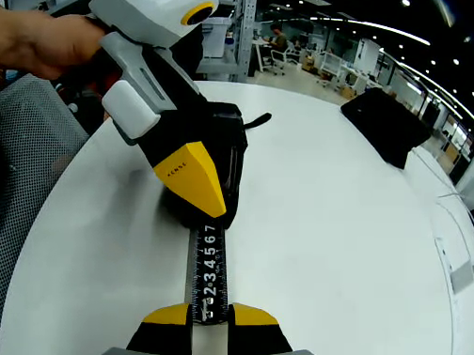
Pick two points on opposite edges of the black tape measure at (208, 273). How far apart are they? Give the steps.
Physical size ≈ 2.2 cm
Endpoints: (191, 274), (226, 273)
Size in the image = √((226 − 191)² + (274 − 273)²) = 35 px
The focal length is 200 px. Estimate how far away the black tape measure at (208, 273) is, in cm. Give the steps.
Depth = focal length × physical size / size in the image = 200 × 2.2 / 35 = 12.6 cm
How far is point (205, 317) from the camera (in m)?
0.104
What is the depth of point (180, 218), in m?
0.181
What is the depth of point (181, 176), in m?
0.113
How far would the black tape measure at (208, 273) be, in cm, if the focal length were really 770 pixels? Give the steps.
Depth = focal length × physical size / size in the image = 770 × 2.2 / 35 = 48.4 cm
